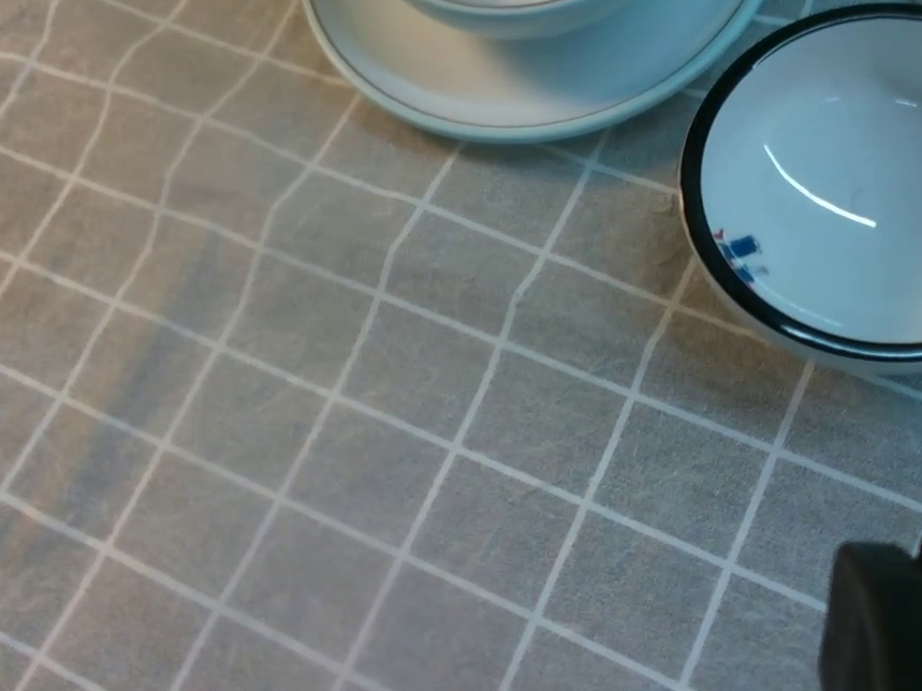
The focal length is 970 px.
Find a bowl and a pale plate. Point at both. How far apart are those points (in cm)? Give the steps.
Bowl: pixel (891, 166), depth ≈ 30.5 cm
Pale plate: pixel (476, 88), depth ≈ 35.6 cm
Offset in the image plane ≈ 13.9 cm
Depth offset = 35.6 − 30.5 = 5.1 cm
Total distance = √(offset in the image plane² + depth offset²) = √(13.9² + 5.1²) = 14.8 cm
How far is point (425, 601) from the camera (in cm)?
31.1
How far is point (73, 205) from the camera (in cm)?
38.3
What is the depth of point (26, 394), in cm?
35.9
